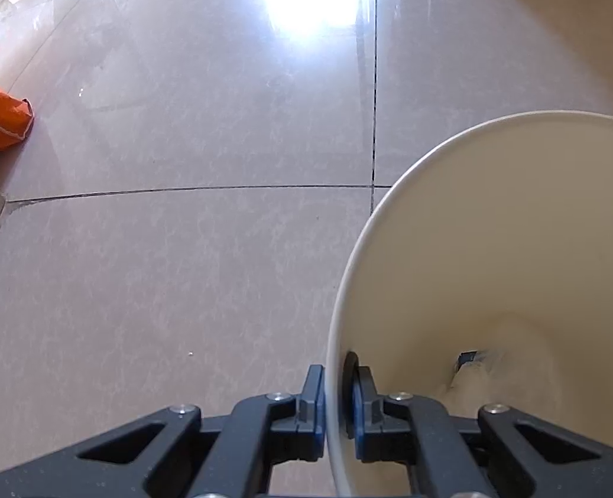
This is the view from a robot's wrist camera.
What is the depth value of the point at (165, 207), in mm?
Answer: 530 mm
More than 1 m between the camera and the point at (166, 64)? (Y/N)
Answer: N
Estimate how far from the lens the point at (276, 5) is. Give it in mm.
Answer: 740 mm
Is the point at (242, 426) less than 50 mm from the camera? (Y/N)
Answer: N
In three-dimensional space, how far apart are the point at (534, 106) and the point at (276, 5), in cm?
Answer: 49.5 cm
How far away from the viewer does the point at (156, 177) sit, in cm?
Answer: 55.8 cm
